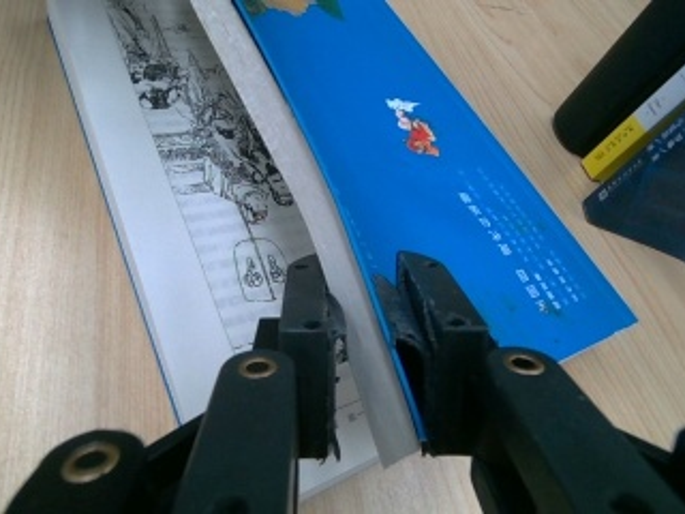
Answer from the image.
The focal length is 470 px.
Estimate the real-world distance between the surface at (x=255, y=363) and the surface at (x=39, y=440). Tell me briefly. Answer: About 100 mm, straight-line.
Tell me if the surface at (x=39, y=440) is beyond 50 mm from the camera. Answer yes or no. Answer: Yes
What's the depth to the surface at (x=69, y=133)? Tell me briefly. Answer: Roughly 185 mm from the viewpoint.
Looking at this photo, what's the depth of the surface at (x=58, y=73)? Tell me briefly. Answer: Depth: 200 mm.
